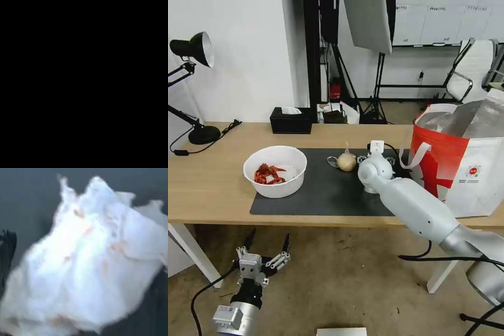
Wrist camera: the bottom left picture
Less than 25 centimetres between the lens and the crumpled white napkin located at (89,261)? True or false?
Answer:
True.
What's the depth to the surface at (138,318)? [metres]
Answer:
0.131 metres.
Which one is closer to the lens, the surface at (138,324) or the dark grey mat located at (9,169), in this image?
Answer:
The surface at (138,324).
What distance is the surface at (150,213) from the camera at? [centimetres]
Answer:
15.7 centimetres.
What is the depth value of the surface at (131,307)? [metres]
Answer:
0.122 metres.
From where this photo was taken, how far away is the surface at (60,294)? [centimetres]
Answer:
10.6 centimetres.
